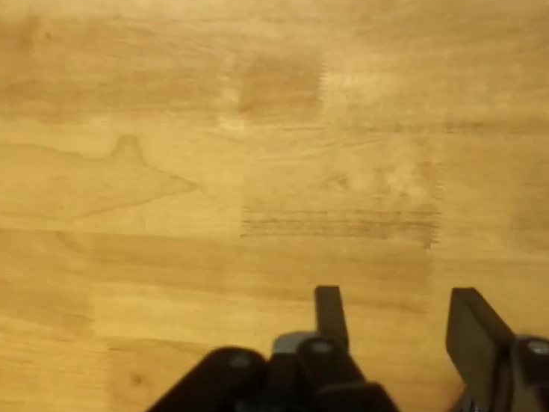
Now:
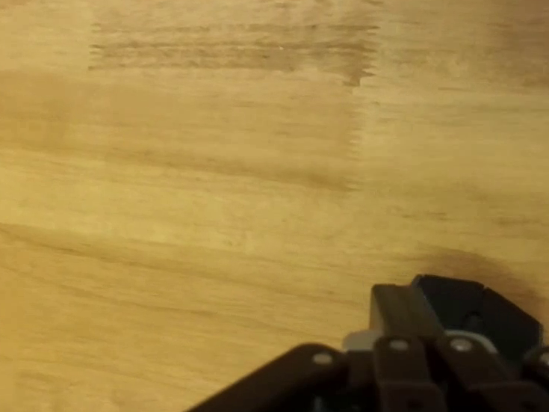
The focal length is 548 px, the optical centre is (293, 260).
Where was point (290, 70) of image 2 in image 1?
[383, 238]
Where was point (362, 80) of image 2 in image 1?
[432, 245]
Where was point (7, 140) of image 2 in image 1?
[177, 283]
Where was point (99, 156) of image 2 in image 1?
[249, 294]
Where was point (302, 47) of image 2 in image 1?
[391, 224]
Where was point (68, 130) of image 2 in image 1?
[225, 277]
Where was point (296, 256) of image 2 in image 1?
[391, 355]
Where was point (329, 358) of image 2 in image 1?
on the gripper
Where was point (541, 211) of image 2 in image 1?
[547, 323]
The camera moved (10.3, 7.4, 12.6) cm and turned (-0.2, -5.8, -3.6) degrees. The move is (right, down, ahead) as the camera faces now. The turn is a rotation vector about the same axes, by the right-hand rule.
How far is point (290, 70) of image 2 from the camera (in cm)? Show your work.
In image 1: (383, 238)
Lens distortion: small
With the camera's turn undone = (383, 238) rotated by (0.2, 5.8, 3.6) degrees = (442, 243)
Parallax in y = 243 - 70 = 173 px
Pixels from centre = 243 - 260 = -17 px
Depth = (focal length × move down - pixels from centre × move ahead) / parallax = (548 × 7.4 - (-17) × 12.6) / 173 = (4055.2 - (-214.2)) / 173 = 4269.4 / 173 = 24.7 cm
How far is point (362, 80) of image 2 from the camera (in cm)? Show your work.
In image 1: (432, 245)
Lens distortion: small
With the camera's turn undone = (432, 245) rotated by (0.2, 5.8, 3.6) degrees = (494, 253)
Parallax in y = 253 - 80 = 173 px
Pixels from centre = 253 - 260 = -7 px
Depth = (focal length × move down - pixels from centre × move ahead) / parallax = (548 × 7.4 - (-7) × 12.6) / 173 = (4055.2 - (-88.2)) / 173 = 4143.4 / 173 = 24.0 cm
